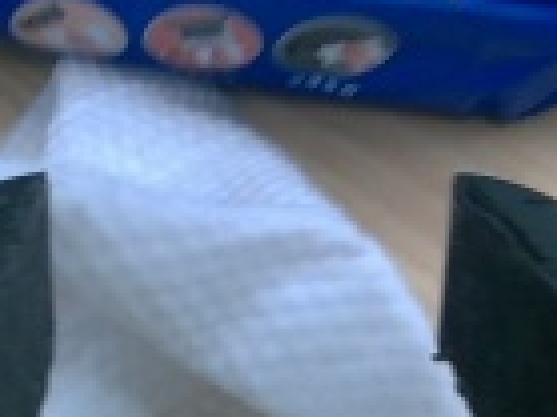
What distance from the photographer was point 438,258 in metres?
0.16

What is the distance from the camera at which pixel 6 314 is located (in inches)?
2.92

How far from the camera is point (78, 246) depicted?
0.393 feet

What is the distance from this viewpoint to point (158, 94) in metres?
0.17

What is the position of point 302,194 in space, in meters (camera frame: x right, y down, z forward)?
(0.004, -0.003, 0.161)

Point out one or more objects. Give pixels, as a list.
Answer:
- white wipe (234, 290)

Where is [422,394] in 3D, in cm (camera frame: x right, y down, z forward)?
(1.8, 2.4, 11.7)

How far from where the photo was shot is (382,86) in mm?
164

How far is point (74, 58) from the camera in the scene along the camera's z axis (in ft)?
0.53

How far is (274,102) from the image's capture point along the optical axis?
18.1cm

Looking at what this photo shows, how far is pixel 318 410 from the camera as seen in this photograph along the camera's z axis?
0.12 m
